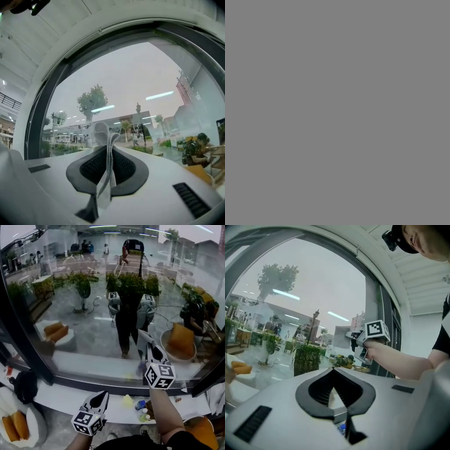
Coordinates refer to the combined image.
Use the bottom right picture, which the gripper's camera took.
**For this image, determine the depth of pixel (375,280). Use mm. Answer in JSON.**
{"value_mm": 1006}

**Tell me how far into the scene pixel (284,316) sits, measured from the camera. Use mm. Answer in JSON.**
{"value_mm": 441}

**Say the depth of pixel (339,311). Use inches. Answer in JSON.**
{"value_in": 26.9}

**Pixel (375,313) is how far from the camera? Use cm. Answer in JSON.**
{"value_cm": 101.8}

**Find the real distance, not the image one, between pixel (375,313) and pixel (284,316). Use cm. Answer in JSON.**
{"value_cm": 126.7}

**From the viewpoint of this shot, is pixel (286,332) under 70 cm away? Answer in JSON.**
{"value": true}

